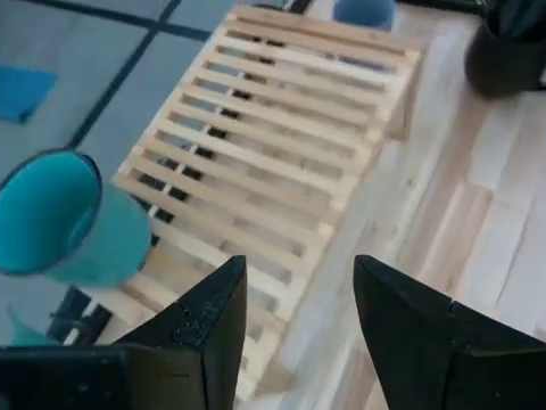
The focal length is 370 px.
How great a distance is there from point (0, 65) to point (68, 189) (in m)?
2.468

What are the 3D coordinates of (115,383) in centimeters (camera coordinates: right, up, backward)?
(-1.5, -1.7, -3.5)

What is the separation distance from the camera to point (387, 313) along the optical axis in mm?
84

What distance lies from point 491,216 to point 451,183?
71 mm

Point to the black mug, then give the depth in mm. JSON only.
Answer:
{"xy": [514, 57], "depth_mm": 464}

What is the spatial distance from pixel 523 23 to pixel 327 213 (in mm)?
340

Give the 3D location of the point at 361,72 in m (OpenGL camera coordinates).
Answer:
(0.105, 0.157, -0.438)

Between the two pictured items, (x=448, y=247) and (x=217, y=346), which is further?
(x=448, y=247)

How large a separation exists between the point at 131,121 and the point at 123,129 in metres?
0.054

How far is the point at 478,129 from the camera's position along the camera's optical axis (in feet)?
1.867

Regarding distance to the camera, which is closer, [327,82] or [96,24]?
[327,82]

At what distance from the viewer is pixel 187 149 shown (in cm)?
44.7

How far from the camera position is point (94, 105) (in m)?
1.854

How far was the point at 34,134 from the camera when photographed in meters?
1.840

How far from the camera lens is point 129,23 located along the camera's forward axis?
2119 millimetres

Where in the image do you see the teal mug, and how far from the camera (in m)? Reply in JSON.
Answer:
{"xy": [65, 218], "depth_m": 0.335}

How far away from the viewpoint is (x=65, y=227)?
0.335 meters

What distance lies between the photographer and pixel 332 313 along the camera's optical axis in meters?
0.490

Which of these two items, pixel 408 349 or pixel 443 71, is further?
pixel 443 71
